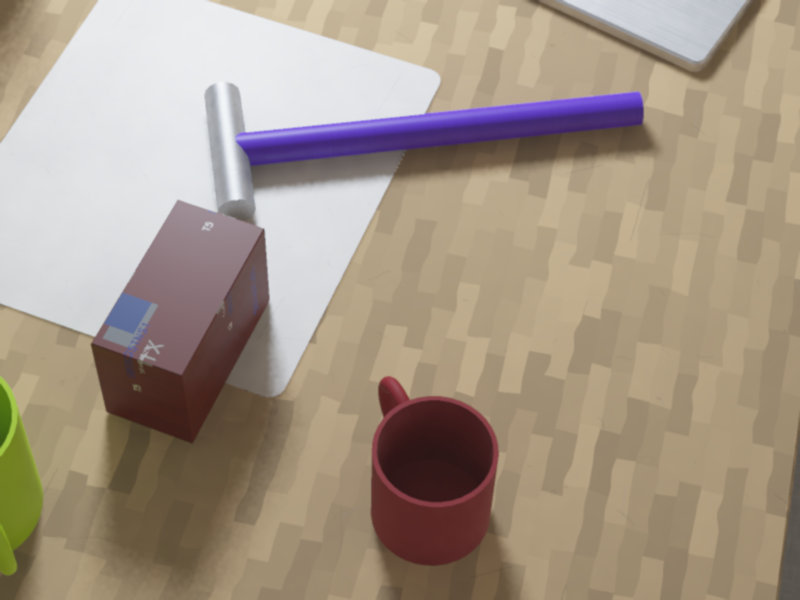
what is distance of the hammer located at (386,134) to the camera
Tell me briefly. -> Around 48.7 inches.
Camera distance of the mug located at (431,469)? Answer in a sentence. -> I'd say 43.5 inches.
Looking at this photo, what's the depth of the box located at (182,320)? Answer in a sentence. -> It's 42.1 inches away.
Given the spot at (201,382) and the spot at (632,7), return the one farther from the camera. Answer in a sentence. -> The spot at (632,7) is more distant.
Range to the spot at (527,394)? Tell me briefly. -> Maybe 45.0 inches.
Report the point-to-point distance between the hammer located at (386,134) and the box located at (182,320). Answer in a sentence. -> They're about 9.7 inches apart.
